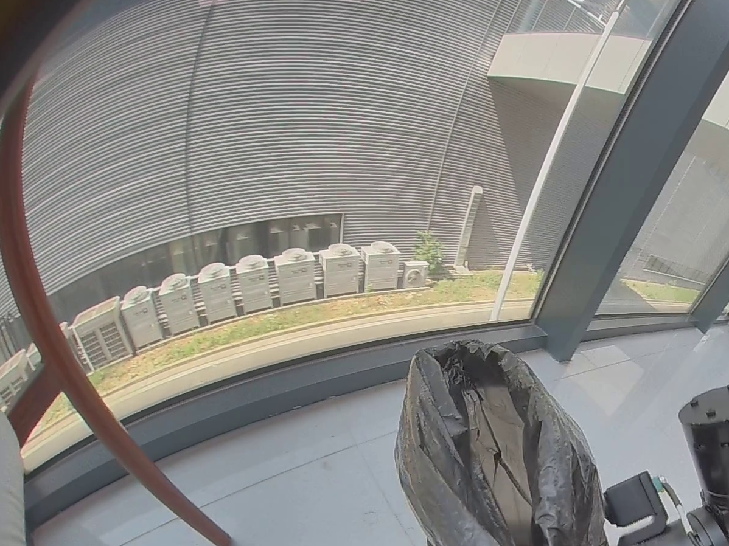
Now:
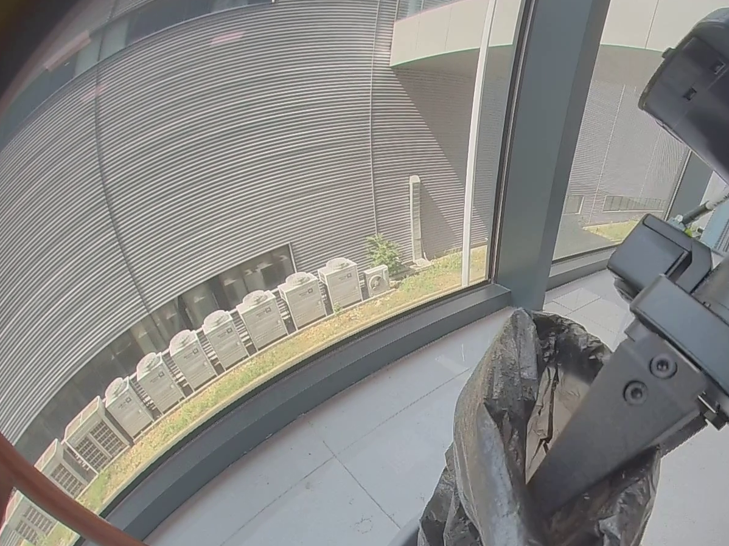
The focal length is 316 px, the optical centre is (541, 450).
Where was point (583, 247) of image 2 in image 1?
[626, 307]
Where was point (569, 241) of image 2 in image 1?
[611, 296]
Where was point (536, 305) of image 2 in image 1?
[567, 353]
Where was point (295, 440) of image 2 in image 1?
[321, 419]
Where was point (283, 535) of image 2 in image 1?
[290, 505]
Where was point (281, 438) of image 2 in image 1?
[308, 412]
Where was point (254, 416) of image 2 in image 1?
[289, 385]
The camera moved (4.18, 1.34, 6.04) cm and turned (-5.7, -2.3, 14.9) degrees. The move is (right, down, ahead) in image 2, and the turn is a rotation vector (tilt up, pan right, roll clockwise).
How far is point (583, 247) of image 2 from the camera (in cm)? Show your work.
In image 1: (626, 307)
Lens distortion: too large to triangulate
Depth by eye ≈ 117.2 cm
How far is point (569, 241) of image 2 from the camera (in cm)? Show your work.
In image 1: (611, 296)
Lens distortion: too large to triangulate
Depth by eye ≈ 107.3 cm
